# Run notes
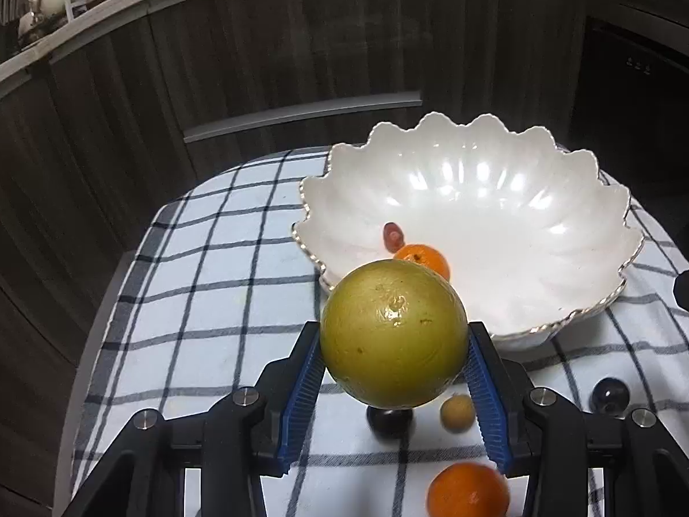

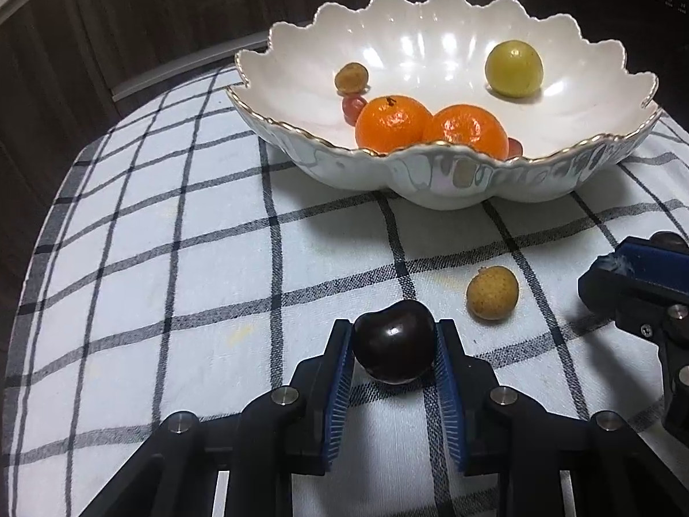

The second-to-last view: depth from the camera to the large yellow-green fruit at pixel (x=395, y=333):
3.5 in
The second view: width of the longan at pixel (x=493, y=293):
0.9 in
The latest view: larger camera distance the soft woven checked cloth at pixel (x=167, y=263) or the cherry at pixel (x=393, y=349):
the soft woven checked cloth
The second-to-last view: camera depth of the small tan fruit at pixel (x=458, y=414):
7.6 in
